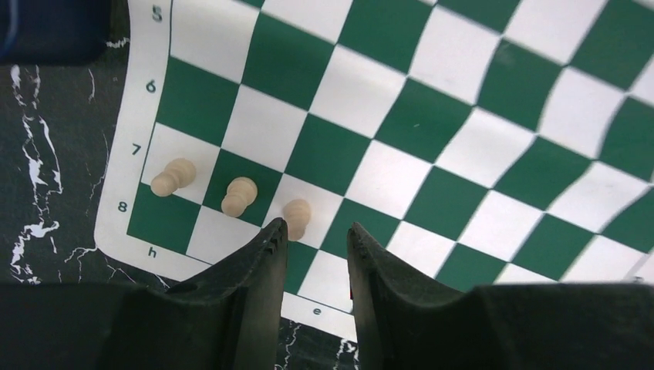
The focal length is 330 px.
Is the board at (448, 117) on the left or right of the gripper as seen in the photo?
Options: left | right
right

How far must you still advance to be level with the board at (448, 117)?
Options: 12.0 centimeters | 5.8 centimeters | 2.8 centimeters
5.8 centimeters

